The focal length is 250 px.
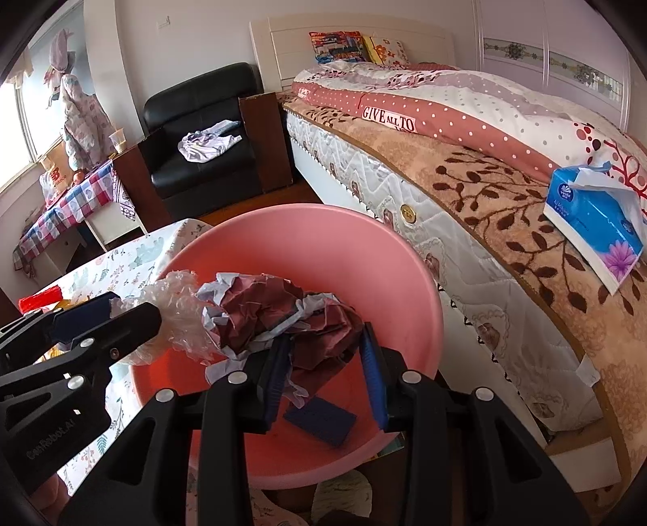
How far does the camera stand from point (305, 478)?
8.1 cm

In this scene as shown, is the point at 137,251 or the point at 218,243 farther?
the point at 137,251

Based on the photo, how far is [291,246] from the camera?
246 mm

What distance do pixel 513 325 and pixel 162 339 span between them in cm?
36.3

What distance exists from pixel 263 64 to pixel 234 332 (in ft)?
6.01

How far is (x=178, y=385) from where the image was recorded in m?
0.16

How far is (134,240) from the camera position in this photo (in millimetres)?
288

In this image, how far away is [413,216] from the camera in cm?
42.2

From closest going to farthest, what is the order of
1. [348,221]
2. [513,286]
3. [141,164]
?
[348,221] → [513,286] → [141,164]

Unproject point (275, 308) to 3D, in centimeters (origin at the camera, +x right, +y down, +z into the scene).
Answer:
(-2.2, 1.9, 10.9)

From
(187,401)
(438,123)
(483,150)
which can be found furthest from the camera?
(438,123)

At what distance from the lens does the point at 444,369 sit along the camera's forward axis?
1.511 ft

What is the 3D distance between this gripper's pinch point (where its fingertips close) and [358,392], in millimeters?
225

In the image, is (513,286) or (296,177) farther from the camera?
(296,177)

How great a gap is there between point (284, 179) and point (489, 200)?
1.18m

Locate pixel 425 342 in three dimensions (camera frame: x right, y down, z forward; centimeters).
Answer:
(5.8, 4.3, 13.0)

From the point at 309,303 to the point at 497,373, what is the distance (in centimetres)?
37.4

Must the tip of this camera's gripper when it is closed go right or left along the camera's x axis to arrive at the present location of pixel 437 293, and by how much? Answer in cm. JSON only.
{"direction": "right", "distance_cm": 6.8}

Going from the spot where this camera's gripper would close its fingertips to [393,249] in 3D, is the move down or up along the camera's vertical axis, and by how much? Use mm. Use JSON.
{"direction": "up", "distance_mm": 49}

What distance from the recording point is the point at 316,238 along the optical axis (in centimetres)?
23.6

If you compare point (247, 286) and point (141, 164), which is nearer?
point (247, 286)

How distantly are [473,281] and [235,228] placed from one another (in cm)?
32.0

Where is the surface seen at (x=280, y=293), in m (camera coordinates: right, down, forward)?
(-0.020, 0.012, 0.111)

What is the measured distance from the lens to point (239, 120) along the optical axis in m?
1.31

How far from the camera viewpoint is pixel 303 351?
10.9cm

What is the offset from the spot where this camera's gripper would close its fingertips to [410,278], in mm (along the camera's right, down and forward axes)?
(60, -28, 41)

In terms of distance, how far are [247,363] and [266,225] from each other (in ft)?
0.55
